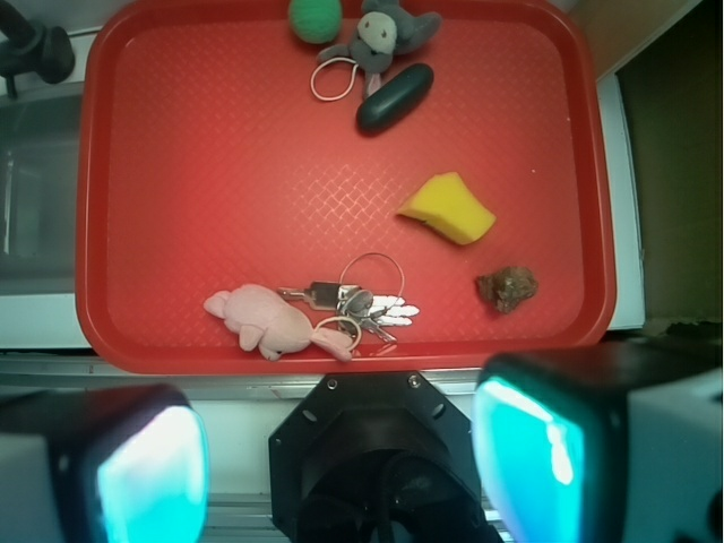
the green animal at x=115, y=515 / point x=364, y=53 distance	No green animal visible
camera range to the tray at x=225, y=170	0.300 m
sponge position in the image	x=448, y=209
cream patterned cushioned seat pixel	No cream patterned cushioned seat visible
